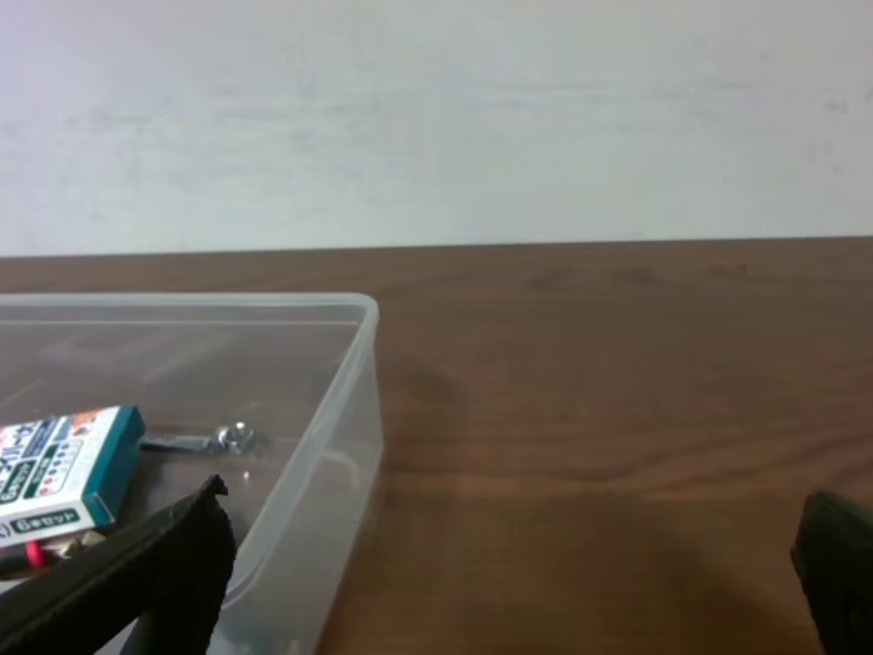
The approach-axis offset between the TCP and the container at (219, 360) is 0.22 m.
To reach the container at (219, 360), the hand has to go left.
